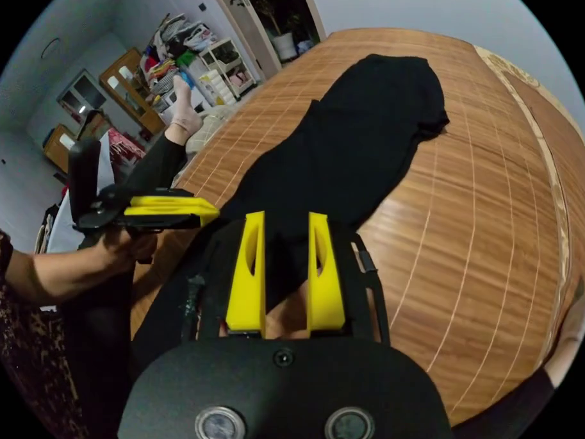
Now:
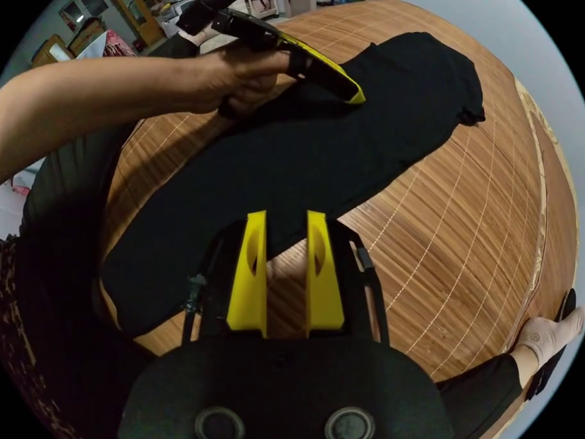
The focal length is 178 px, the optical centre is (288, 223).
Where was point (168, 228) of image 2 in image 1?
[173, 321]
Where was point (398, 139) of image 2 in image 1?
[343, 205]
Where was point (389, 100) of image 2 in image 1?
[331, 162]
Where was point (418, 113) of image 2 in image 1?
[365, 161]
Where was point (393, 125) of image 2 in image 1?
[337, 190]
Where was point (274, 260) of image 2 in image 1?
hidden
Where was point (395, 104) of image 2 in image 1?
[338, 164]
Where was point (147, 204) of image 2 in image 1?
[158, 302]
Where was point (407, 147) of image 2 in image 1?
[355, 210]
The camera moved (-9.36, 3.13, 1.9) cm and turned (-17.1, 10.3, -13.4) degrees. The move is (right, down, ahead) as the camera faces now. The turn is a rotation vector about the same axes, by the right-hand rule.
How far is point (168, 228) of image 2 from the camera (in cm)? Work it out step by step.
In image 1: (173, 321)
Lens distortion: too large to triangulate
Estimated depth: about 19.0 cm
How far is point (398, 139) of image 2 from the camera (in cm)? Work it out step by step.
In image 1: (343, 205)
Lens distortion: too large to triangulate
Estimated depth: about 17.8 cm
